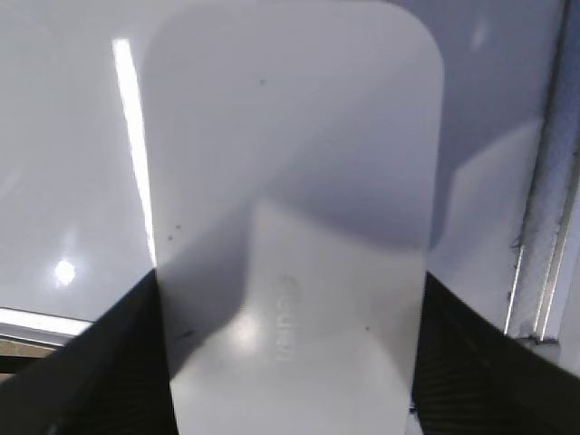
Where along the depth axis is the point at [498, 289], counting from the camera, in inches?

The camera is 6.5 inches from the point at [498, 289].

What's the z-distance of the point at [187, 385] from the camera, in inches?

Roughly 4.2 inches.

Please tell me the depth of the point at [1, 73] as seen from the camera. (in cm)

Looks like 18.3 centimetres.

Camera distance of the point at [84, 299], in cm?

The depth is 21.8 centimetres.

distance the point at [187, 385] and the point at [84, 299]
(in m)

I get 0.135 metres.

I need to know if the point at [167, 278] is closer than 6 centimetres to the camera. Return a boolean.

False

